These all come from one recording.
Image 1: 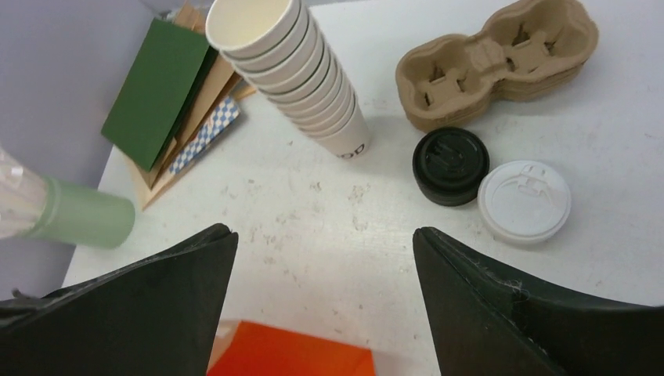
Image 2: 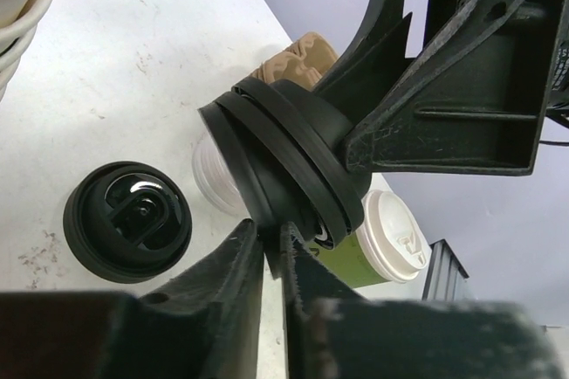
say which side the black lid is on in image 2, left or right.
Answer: Left
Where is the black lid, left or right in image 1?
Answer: Right
